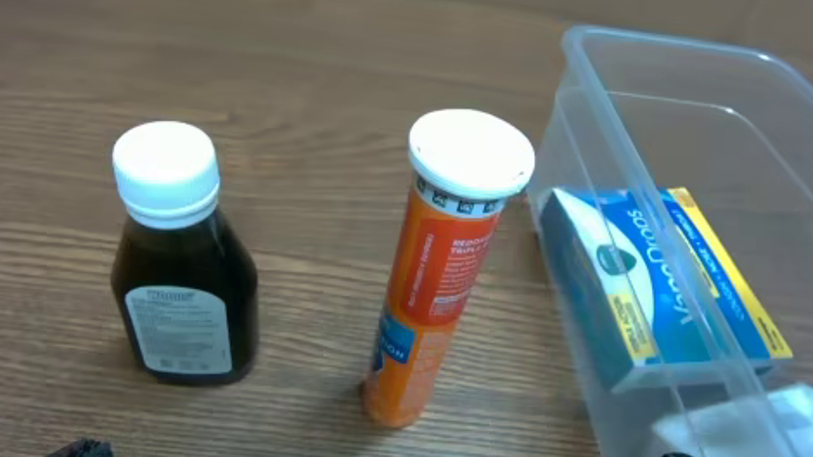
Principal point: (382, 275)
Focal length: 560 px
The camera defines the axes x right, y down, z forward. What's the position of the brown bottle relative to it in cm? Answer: -6.5, -0.2, 18.6
